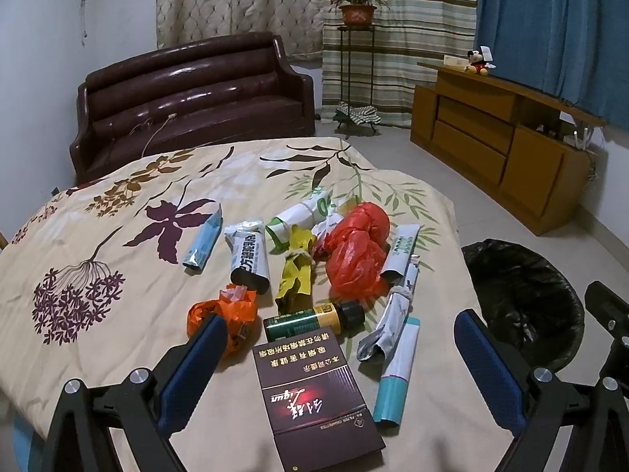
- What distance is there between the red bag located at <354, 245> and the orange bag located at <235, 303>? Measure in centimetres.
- 9.9cm.
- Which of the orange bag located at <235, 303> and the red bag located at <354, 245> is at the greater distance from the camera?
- The red bag.
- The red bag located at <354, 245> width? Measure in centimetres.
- 5.2cm.
